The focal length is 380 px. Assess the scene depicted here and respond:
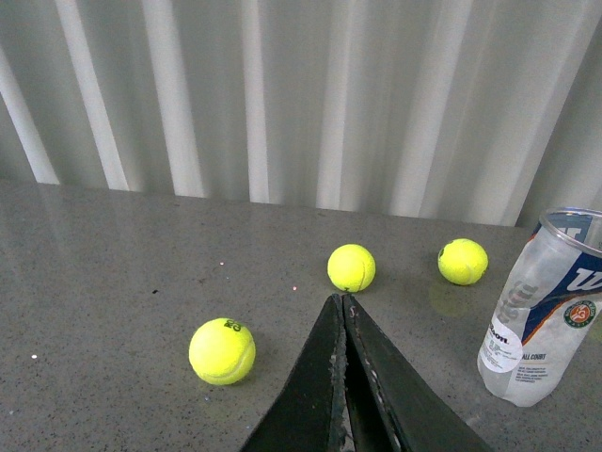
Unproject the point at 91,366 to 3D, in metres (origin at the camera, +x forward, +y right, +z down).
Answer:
(0.405, -0.227, 0.147)

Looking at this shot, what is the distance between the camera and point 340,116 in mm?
639

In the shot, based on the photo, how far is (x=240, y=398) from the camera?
381 millimetres

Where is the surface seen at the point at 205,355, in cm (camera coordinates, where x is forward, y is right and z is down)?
(36.6, -9.3, 12.1)

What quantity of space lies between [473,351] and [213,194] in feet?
1.811

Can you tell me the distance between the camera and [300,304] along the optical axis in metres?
0.506

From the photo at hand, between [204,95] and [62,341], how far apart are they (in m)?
0.448

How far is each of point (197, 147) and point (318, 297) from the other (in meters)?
0.377

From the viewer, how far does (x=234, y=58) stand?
62.7 cm

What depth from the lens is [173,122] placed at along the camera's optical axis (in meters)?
0.680

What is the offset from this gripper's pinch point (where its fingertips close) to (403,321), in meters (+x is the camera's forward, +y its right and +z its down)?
(0.389, 0.127, 0.096)

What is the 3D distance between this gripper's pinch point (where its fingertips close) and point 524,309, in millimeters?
313

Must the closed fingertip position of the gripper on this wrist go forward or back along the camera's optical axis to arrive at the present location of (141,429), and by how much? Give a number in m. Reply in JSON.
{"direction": "forward", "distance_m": 0.247}

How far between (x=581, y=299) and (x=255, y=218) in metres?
0.508

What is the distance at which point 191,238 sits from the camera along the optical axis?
0.633 m

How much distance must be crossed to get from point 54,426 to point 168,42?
1.790 ft

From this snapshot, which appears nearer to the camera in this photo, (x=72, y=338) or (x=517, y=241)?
(x=72, y=338)

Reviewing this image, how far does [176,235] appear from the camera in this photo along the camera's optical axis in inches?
25.17

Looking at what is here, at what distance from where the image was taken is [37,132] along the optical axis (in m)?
0.716

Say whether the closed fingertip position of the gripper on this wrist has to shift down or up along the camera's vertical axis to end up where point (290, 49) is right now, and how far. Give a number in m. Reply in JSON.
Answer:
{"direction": "up", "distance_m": 0.318}

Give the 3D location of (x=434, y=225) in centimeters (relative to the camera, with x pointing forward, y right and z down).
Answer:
(72.1, 25.7, -1.2)

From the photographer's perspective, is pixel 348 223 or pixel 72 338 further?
pixel 348 223

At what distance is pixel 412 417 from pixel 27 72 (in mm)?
852

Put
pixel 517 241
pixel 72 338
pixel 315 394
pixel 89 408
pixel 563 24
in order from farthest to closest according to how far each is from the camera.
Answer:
1. pixel 517 241
2. pixel 563 24
3. pixel 72 338
4. pixel 89 408
5. pixel 315 394

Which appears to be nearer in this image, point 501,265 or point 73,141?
point 501,265

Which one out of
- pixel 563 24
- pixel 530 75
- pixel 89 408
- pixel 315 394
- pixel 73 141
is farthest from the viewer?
pixel 73 141

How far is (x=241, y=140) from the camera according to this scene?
2.318 feet
